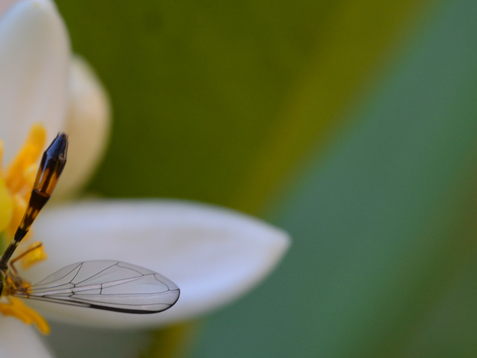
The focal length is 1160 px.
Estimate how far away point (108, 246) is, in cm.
5.4
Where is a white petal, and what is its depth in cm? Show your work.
Location: (164, 249)
Endpoints: (35, 239), (281, 254)
Apparent size = √((281 − 35)² + (254 − 239)²) = 246 px
Real size ≈ 1.1 cm
Distance from the camera = focal length × real size / apparent size = 1160 × 1.1 / 246 = 5.2 cm
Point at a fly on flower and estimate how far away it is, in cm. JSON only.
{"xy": [2, 270], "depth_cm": 5.4}
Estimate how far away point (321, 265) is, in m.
0.07
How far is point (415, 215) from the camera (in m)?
0.07
